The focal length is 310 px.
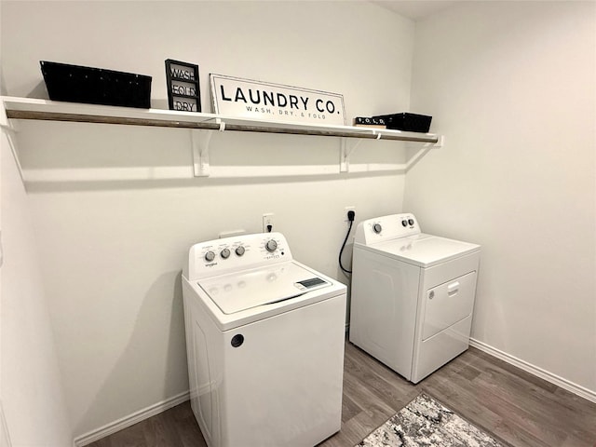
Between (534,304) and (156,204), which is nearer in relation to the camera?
(156,204)

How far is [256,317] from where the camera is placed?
119cm

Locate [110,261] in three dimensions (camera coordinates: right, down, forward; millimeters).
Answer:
(-888, 178, 1478)

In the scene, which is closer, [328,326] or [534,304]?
[328,326]

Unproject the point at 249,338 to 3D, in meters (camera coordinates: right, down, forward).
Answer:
(-0.19, 0.44, 1.20)

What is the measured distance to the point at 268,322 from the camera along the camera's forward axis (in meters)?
1.23

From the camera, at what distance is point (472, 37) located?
211cm

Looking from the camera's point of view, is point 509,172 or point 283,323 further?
point 509,172

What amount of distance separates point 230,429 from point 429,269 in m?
1.30

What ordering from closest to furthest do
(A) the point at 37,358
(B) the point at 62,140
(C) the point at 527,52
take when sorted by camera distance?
(A) the point at 37,358 < (B) the point at 62,140 < (C) the point at 527,52

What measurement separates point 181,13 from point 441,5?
1792mm

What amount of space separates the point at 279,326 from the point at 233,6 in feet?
5.25

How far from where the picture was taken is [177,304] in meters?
1.69

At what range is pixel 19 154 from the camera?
1231mm

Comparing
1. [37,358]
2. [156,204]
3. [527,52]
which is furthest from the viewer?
[527,52]

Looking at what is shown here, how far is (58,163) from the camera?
1315mm

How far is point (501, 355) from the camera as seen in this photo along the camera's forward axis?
7.19 ft

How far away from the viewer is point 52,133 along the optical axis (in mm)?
1289

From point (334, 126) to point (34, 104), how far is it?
4.41 feet

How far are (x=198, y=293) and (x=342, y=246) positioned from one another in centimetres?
125

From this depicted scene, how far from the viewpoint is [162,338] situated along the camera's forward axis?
1680mm

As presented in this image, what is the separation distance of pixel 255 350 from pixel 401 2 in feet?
7.82

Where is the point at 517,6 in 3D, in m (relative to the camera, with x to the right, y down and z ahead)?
(1.32, -1.30, 1.88)
